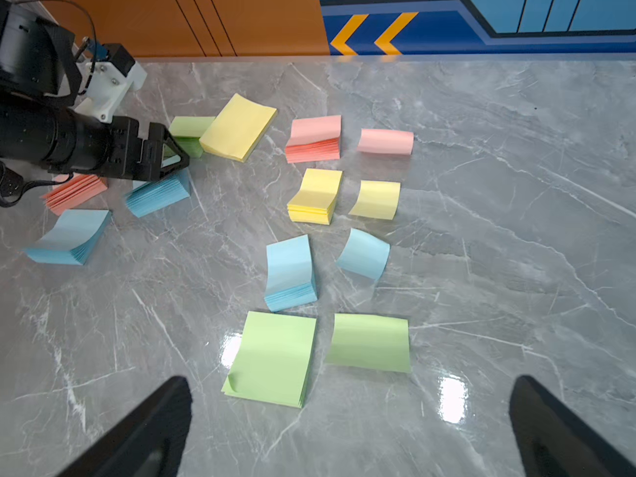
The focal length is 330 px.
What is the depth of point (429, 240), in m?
0.38
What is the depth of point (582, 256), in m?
0.35
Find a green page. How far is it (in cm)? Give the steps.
Pixel: (372, 340)
Endpoints: (332, 337), (408, 346)
Apparent size = sqrt((408 - 332)^2 + (346 - 337)^2) = 77 px
True size: about 7.7 cm
Distance = focal length * true size / apparent size = 330 * 7.7 / 77 = 33.0 cm
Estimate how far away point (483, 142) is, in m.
0.45
